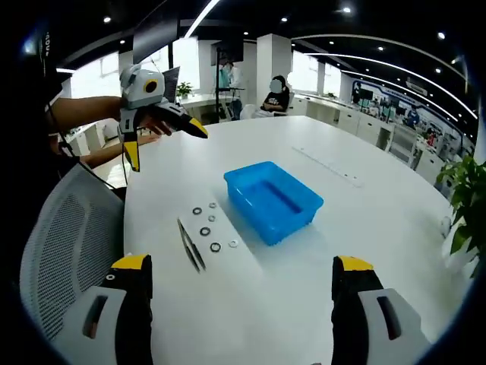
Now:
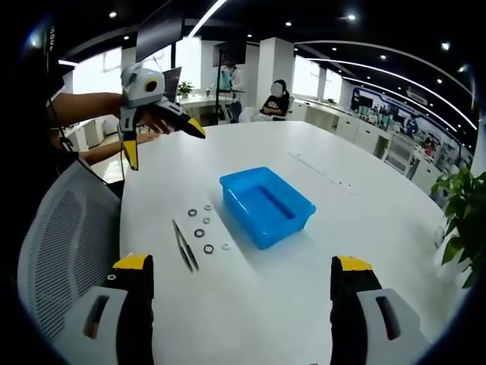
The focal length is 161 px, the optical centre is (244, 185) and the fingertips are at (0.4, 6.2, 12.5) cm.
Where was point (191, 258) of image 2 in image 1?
[198, 257]
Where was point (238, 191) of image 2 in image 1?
[243, 186]
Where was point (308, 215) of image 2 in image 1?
[316, 208]
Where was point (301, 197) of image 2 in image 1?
[308, 190]
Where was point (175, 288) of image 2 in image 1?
[180, 288]
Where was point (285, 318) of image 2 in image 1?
[294, 315]
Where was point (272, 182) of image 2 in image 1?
[278, 176]
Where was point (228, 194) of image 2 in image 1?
[233, 190]
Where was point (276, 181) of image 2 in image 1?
[282, 175]
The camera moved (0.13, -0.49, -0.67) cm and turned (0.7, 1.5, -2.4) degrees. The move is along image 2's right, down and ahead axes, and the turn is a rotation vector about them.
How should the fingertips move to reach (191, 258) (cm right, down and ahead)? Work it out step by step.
In image 1: (198, 257)
Lens distortion: too large to triangulate
Depth by eye ≈ 23.1 cm
Right of the camera ≈ -8.4 cm
Down from the camera ≈ 11.7 cm
Offset = (right, down, depth) - fingertips = (-8.4, 11.7, 23.1) - (0.4, 6.2, 12.5) = (-8.8, 5.5, 10.6) cm
If I closed now, would that point be between the fingertips? no
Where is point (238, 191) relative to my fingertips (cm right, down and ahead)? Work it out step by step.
In image 1: (243, 186)
Lens distortion: small
With the camera's turn undone = (243, 186) rotated by (-0.7, -1.5, 2.4) degrees = (239, 188)
Shift in y = 188 - 191 = -3 px, too small to triangulate
Depth by eye ≈ 36.9 cm
Right of the camera ≈ -1.4 cm
Down from the camera ≈ 1.2 cm
Offset = (right, down, depth) - fingertips = (-1.4, 1.2, 36.9) - (0.4, 6.2, 12.5) = (-1.8, -5.0, 24.4) cm
If I closed now, would that point be between the fingertips? no
